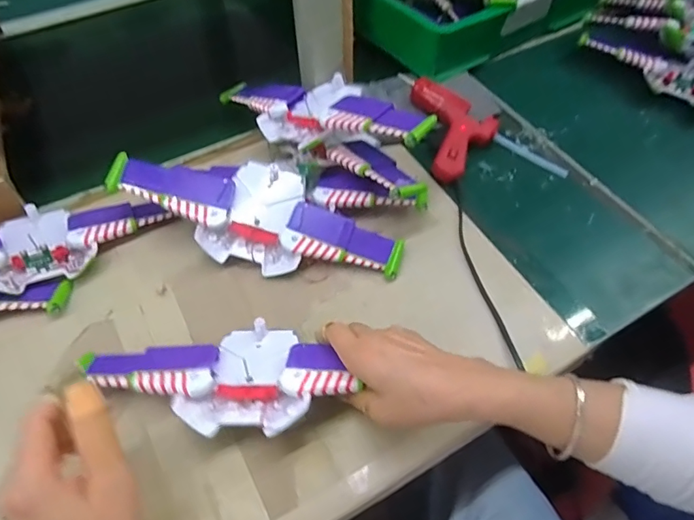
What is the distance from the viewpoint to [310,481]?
0.380 m

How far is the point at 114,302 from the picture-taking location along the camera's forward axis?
1.554 ft

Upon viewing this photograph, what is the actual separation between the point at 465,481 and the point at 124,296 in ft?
1.328

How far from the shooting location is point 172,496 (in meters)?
0.373

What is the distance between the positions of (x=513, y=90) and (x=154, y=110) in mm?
984

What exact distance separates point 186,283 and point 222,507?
0.704 feet

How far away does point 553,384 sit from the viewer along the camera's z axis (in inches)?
13.43

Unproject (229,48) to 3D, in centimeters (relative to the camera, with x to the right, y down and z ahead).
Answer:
(-23.3, -42.0, 96.3)

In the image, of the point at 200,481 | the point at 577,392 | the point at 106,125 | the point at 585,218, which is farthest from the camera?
the point at 106,125

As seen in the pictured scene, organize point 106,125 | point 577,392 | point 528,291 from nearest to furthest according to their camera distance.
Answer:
point 577,392, point 528,291, point 106,125

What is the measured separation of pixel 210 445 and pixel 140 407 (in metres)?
0.068

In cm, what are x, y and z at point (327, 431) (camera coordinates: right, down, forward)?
(-1.6, 14.3, 40.4)

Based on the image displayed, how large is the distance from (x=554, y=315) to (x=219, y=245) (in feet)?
1.102

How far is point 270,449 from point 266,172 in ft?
0.885

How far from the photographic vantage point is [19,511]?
26.5cm

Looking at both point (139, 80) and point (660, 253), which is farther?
point (139, 80)

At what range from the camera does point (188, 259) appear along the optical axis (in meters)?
0.504

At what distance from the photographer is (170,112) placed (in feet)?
4.281

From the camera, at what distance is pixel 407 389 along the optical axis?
33.6 cm

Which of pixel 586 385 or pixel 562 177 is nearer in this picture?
pixel 586 385

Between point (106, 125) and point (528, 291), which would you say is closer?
point (528, 291)

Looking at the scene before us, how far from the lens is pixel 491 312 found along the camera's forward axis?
0.468 m

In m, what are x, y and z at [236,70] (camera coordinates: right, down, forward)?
(-0.224, -0.385, 0.985)
